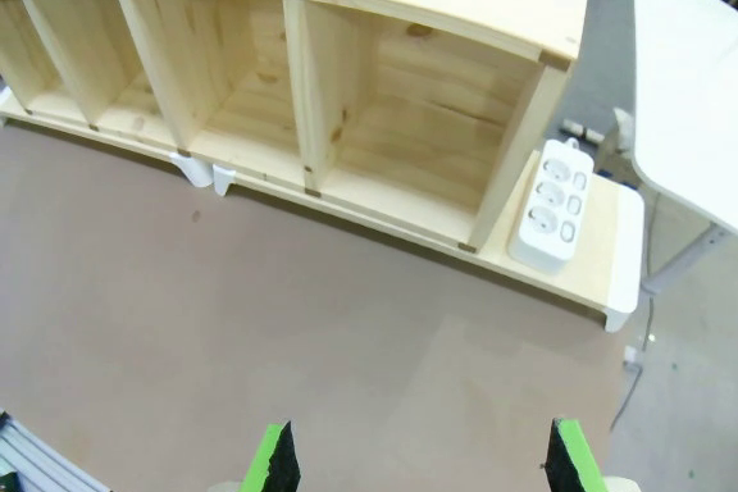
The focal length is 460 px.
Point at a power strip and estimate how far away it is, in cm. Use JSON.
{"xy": [554, 204], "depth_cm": 52.3}
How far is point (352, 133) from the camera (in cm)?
55.6
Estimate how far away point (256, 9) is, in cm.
49.5
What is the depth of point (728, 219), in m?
0.700
